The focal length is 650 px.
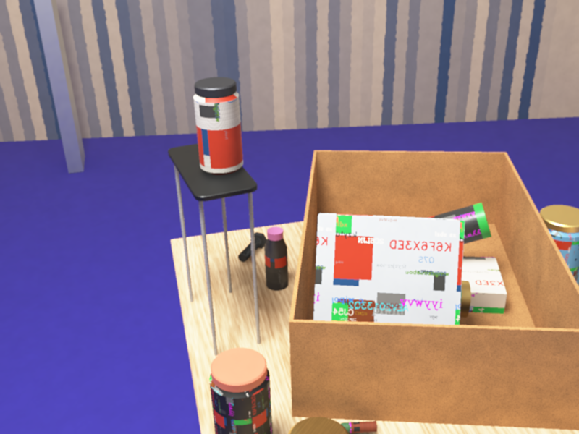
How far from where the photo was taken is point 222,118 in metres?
0.927

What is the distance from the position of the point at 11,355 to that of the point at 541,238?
174.1 centimetres

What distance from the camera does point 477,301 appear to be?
3.707ft

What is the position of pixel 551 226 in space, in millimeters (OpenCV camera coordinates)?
(452, 16, 1120)

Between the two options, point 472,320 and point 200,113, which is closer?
point 200,113

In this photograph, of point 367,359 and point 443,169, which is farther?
point 443,169

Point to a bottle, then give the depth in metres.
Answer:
(276, 260), 1.191 metres

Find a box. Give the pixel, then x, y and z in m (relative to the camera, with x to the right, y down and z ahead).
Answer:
[389, 269], at (0.145, 0.077, 0.949)

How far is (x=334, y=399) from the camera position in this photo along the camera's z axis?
0.916 meters

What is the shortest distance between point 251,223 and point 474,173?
0.606 metres

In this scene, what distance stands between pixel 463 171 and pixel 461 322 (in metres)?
0.385

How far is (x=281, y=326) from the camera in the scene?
3.694ft

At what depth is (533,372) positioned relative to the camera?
0.862 metres

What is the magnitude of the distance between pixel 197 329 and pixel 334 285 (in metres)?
0.297

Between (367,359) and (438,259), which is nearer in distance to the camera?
(367,359)

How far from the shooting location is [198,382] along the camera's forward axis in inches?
39.66

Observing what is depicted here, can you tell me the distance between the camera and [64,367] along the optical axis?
2.069 meters

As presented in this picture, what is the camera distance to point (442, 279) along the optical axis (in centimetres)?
94.4

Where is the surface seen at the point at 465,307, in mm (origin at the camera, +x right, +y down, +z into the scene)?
(283, 146, 1043)

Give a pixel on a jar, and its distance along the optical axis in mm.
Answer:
(218,125), 931 mm
